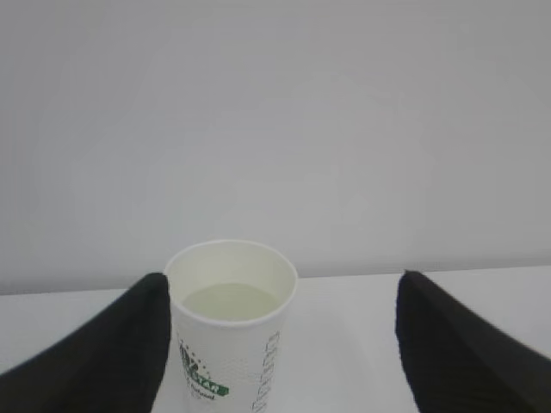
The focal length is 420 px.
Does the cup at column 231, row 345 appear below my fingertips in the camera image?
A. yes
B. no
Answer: A. yes
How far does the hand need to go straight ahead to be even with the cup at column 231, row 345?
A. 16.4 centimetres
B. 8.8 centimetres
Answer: B. 8.8 centimetres
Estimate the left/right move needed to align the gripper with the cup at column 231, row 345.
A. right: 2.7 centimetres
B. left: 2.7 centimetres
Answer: B. left: 2.7 centimetres
